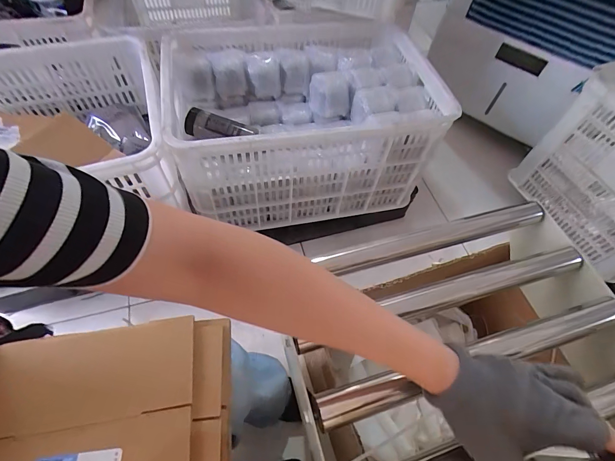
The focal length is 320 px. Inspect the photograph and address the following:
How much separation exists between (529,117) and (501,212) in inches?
35.04

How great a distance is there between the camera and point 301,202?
80.3cm

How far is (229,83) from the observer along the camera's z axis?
0.812m

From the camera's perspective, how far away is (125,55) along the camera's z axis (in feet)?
2.448

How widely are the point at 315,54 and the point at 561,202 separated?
0.756 meters

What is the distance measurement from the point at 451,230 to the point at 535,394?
0.196m

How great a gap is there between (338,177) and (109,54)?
23.54 inches

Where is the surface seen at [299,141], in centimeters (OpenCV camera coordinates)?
(-1.6, -17.1, 62.2)

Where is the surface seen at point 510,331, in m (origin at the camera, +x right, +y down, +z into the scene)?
(0.212, 0.105, 0.338)

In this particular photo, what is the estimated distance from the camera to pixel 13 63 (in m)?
0.712

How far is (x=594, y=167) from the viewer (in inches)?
30.67

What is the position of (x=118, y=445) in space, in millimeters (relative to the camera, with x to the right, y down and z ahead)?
(-172, 196, 296)

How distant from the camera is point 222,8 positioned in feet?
3.600

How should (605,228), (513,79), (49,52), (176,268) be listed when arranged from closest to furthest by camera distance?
1. (176,268)
2. (49,52)
3. (605,228)
4. (513,79)

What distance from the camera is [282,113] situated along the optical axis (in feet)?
2.815

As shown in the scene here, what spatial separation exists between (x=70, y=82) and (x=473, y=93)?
45.76 inches

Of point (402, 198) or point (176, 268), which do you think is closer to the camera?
point (176, 268)

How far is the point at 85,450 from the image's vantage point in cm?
29.3

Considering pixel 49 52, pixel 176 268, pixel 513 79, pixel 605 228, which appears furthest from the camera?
pixel 513 79

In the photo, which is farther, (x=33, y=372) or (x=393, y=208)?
(x=393, y=208)

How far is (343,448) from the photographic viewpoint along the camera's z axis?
16.75 inches

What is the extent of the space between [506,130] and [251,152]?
3.136 ft

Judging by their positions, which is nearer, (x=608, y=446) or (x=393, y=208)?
(x=608, y=446)
